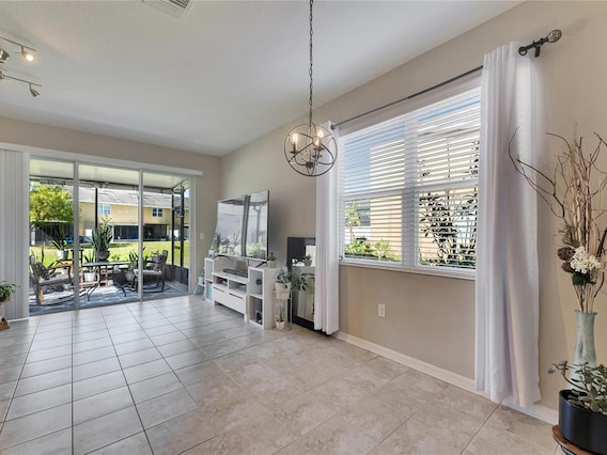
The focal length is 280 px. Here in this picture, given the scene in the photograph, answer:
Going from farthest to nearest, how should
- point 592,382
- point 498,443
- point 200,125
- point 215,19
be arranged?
point 200,125 → point 215,19 → point 498,443 → point 592,382

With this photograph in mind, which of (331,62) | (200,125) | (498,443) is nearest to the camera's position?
(498,443)

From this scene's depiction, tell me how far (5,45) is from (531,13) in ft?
13.5

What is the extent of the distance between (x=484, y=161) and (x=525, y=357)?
1.34 m

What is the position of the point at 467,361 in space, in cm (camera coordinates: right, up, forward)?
(130, -106, 224)

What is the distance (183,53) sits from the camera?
8.42ft

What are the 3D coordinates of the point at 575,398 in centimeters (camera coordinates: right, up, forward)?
(144, -90, 148)

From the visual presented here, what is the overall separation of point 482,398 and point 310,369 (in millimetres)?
1349

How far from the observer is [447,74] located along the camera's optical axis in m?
2.37

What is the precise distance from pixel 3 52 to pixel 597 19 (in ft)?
14.5

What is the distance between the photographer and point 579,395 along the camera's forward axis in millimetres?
1478

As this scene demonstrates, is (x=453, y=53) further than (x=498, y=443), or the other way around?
(x=453, y=53)

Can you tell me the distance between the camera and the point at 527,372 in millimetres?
1840

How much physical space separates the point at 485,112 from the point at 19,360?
15.0 feet

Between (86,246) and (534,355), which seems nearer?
(534,355)

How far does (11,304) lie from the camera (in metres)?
3.97

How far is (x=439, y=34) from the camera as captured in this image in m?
2.28

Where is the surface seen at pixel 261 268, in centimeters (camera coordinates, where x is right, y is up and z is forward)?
(-57, -56, 390)

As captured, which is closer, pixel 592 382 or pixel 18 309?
pixel 592 382

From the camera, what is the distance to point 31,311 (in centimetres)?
430

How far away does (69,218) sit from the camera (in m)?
4.58

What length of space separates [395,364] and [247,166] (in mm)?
3889

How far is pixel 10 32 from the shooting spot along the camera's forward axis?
2285mm
